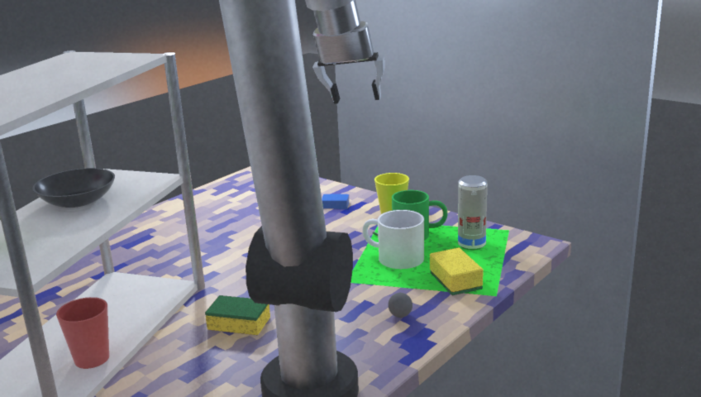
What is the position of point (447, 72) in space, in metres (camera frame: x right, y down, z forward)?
(0.240, -0.312, 1.917)

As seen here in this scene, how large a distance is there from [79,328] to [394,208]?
63.6 centimetres

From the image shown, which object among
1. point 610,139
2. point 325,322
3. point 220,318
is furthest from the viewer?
point 610,139

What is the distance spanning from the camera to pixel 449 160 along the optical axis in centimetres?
200.1

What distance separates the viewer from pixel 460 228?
4.786ft

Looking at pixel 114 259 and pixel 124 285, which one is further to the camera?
pixel 114 259

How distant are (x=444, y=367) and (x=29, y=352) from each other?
1.337m

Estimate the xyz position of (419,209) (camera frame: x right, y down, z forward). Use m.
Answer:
(0.132, 0.021, 1.481)

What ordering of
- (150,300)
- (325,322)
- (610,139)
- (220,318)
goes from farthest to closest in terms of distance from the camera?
(610,139), (150,300), (220,318), (325,322)

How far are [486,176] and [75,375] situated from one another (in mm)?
1146

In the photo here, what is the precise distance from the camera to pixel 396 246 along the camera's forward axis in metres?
1.392

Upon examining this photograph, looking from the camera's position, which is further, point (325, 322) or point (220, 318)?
point (220, 318)

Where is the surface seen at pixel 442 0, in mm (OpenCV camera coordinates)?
(221, -475, 1860)

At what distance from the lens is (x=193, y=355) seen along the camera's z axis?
117.8 cm

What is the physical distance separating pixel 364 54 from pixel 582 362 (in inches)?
45.67

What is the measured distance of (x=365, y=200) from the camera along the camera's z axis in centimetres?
171.4

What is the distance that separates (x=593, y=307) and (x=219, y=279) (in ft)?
3.126

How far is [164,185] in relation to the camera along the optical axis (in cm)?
125.2

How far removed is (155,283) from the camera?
4.512ft

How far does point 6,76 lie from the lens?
3.670 ft

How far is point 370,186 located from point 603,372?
0.788 metres

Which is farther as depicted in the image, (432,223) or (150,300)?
(432,223)

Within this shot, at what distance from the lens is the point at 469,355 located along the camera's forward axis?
217.5 centimetres
